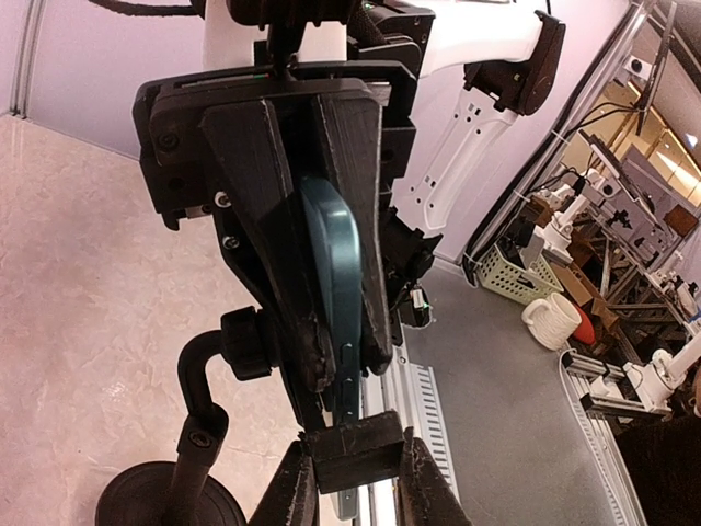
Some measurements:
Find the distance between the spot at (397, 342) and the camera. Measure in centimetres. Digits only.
53.4
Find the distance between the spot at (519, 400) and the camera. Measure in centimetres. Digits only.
56.4
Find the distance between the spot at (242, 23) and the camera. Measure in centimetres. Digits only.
8.4
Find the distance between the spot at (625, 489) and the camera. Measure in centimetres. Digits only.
49.7
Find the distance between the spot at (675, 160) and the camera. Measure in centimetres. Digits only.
353.9
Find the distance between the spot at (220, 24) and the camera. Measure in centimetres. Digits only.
10.5
